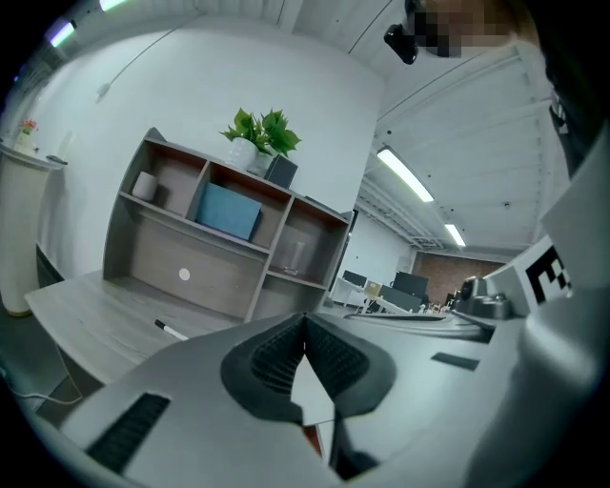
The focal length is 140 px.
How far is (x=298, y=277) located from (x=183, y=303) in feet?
1.626

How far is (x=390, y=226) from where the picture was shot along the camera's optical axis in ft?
12.401

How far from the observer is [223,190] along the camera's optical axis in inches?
17.55

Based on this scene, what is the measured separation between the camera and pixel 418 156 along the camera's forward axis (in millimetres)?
1532

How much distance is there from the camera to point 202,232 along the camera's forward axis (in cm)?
48.9

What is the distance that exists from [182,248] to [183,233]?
0.058 metres

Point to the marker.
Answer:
(171, 330)

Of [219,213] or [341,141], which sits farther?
[341,141]

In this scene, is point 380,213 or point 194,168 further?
point 380,213

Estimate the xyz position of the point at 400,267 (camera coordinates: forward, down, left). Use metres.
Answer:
(4.359, 0.831, -3.362)

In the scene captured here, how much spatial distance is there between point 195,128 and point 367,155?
2.962 feet

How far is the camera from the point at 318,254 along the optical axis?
26.26 inches

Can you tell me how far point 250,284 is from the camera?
57.8cm

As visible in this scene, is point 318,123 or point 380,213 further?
point 380,213

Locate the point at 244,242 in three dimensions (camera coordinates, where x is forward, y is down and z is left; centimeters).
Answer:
(44.3, -0.2, 18.8)

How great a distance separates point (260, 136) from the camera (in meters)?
0.425

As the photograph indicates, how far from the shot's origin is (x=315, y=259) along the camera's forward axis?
667 millimetres

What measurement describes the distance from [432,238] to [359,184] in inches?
173.22
